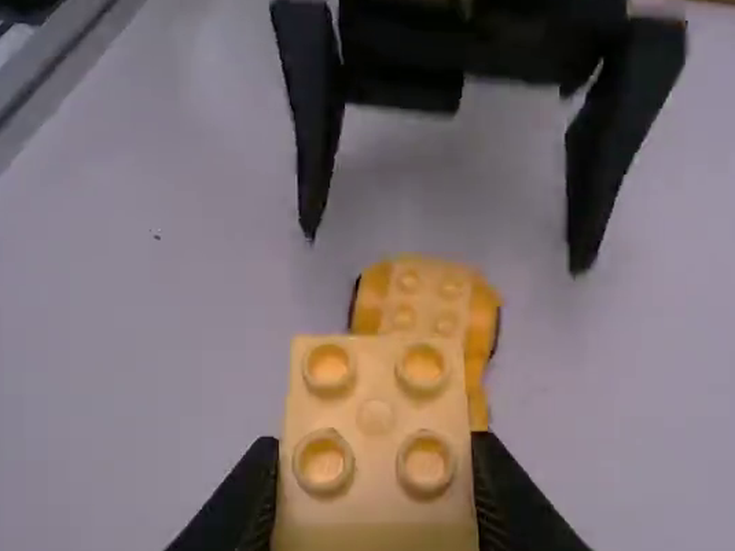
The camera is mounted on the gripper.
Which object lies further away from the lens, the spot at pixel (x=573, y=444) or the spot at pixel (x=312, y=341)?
The spot at pixel (x=573, y=444) is the more distant one.

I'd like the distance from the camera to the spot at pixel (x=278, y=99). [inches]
Roughly 12.8 inches.

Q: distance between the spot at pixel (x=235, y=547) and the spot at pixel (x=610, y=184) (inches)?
~6.3 inches

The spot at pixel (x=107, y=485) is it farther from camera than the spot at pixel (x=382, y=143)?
no

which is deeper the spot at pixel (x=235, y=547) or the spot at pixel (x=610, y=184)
The spot at pixel (x=610, y=184) is further away.

